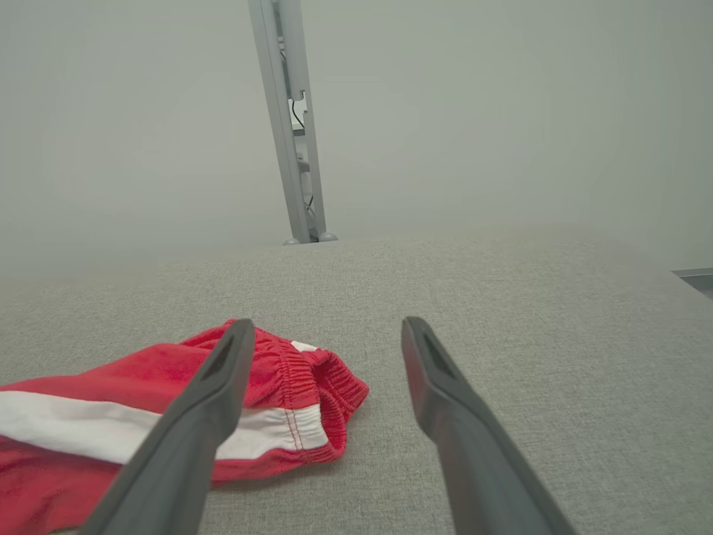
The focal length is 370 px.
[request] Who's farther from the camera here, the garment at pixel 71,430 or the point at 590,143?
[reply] The point at 590,143, it's more distant.
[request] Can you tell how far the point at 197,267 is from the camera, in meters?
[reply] I'd say 0.405 m.
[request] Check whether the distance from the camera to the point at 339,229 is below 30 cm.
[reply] No
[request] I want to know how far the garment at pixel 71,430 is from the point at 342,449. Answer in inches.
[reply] 5.3 in
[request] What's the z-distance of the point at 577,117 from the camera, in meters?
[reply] I'd estimate 0.675 m.
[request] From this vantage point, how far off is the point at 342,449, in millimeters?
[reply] Estimated at 182 mm.
